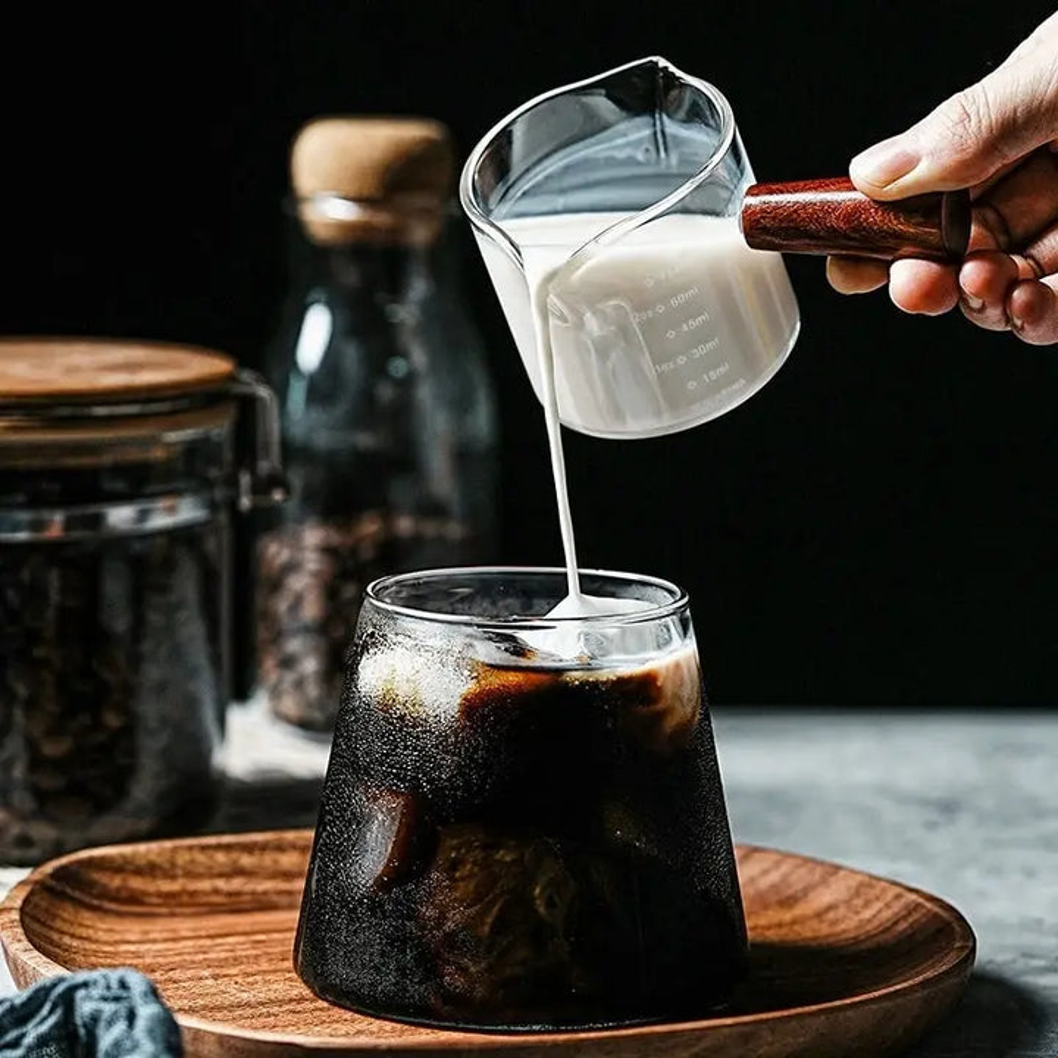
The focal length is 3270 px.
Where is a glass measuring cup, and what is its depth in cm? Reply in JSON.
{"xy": [631, 252], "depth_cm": 71.6}
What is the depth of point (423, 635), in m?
0.691
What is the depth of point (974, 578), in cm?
103.9
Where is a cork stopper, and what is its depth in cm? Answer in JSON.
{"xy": [371, 178], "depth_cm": 94.3}
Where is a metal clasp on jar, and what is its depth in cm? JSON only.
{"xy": [260, 445], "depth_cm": 89.0}
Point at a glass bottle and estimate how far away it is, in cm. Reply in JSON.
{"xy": [371, 398], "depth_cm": 96.0}
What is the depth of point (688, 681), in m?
0.702
